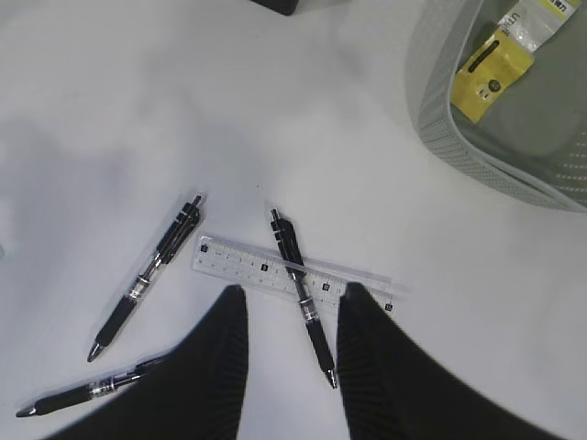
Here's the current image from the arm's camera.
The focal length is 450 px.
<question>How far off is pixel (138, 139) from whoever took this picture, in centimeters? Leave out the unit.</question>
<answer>35.3</answer>
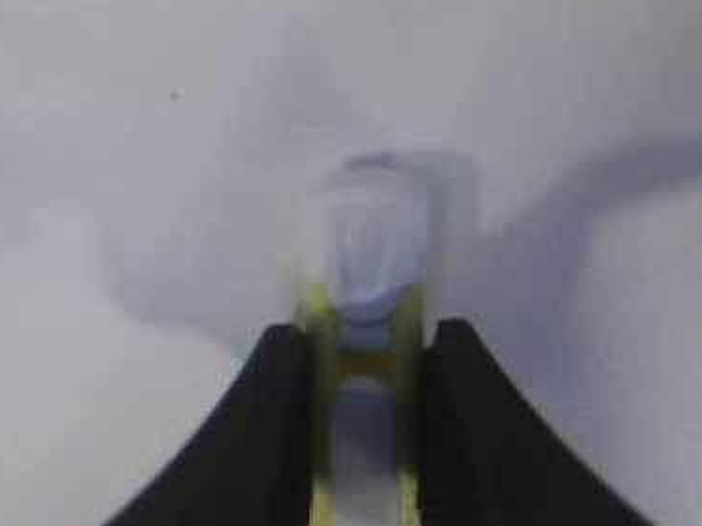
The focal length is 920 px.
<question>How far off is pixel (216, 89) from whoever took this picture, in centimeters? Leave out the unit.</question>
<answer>11.5</answer>
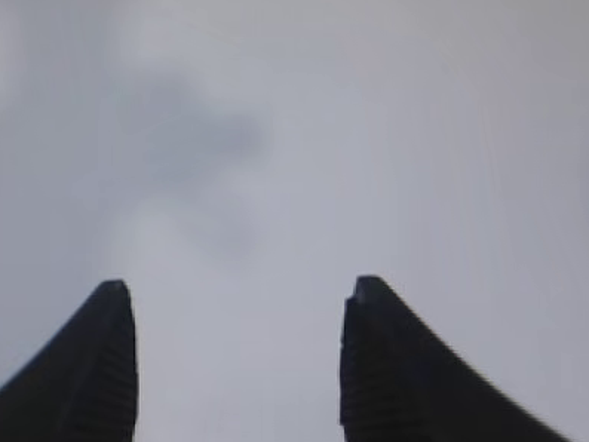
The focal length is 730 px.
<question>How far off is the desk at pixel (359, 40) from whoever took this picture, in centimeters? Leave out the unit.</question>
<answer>42.5</answer>
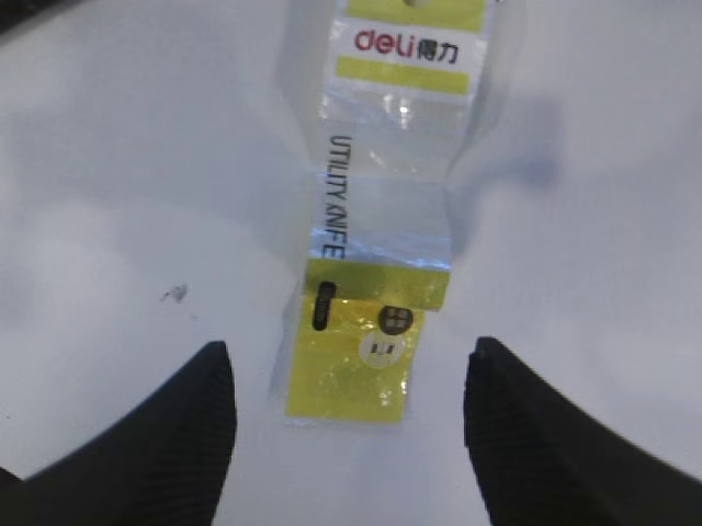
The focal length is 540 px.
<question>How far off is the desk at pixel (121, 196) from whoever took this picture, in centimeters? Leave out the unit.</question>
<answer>15.8</answer>
